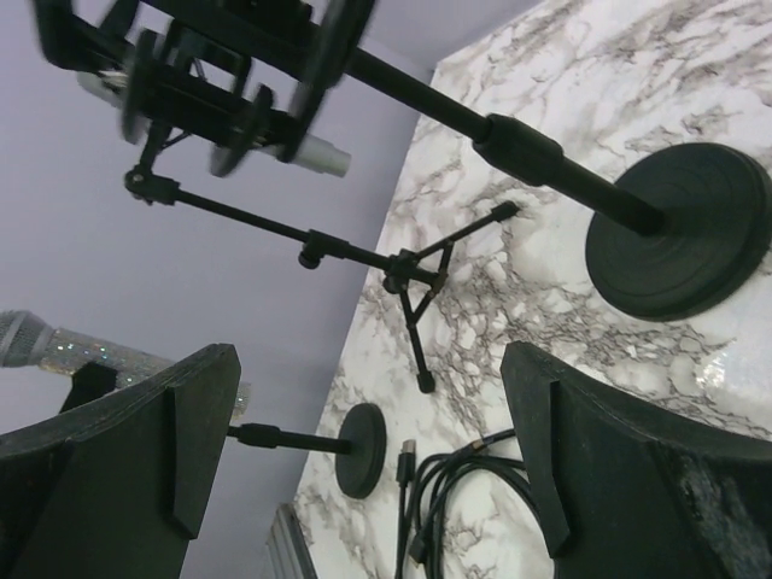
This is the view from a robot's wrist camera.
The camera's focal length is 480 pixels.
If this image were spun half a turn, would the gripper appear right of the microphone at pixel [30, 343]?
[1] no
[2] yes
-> 1
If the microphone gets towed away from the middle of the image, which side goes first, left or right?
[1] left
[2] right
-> 1
